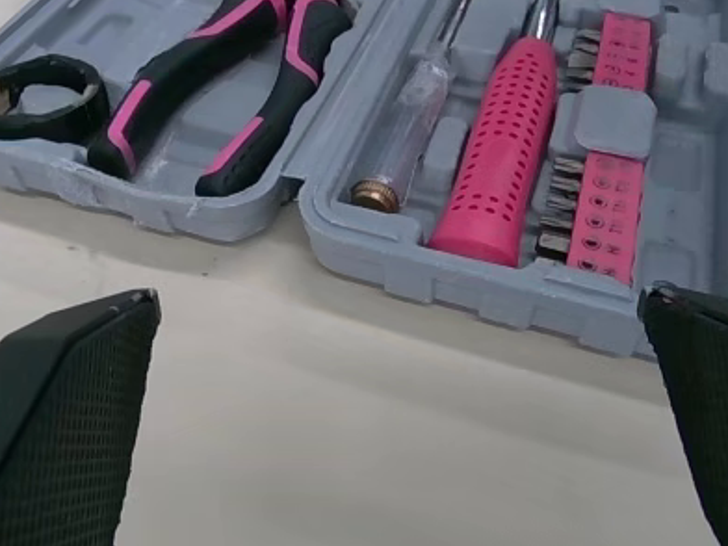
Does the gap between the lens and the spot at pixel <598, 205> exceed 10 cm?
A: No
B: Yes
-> B
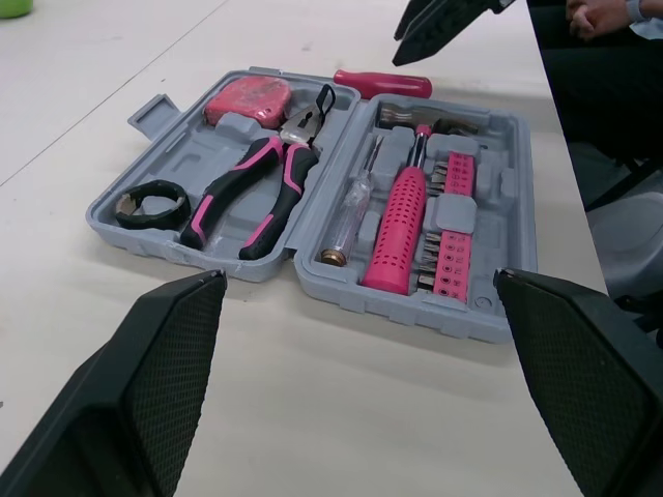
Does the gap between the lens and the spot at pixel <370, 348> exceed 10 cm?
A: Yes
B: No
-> A
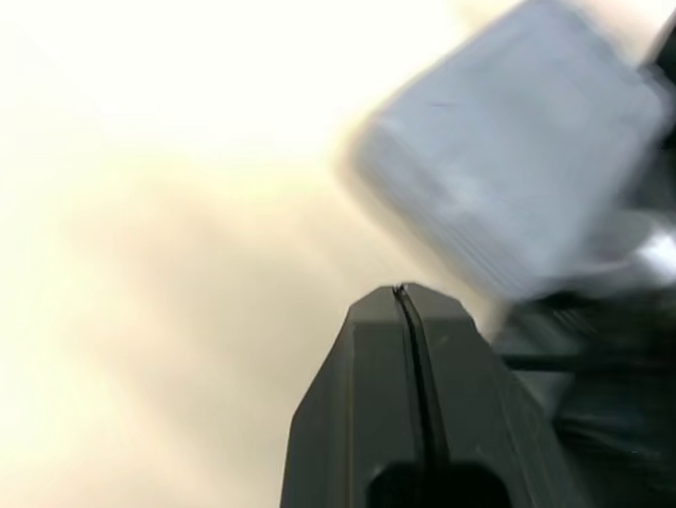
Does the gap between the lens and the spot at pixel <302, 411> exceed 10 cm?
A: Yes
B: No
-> B
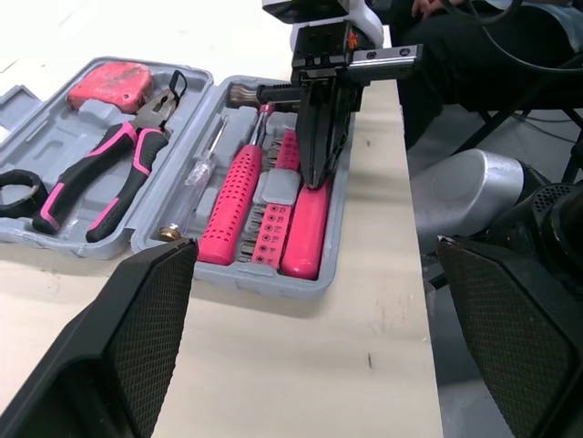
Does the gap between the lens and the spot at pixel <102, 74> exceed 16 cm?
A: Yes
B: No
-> A
